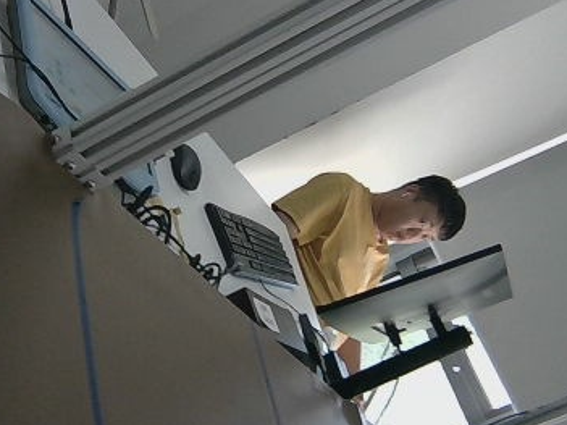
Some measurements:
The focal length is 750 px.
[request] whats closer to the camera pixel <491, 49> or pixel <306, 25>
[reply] Pixel <306, 25>.
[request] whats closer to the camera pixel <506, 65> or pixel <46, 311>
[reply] Pixel <46, 311>.
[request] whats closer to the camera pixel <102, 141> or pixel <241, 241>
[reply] Pixel <102, 141>.
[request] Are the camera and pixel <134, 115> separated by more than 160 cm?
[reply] No.
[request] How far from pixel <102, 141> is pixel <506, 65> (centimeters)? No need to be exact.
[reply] Roughly 222 cm.
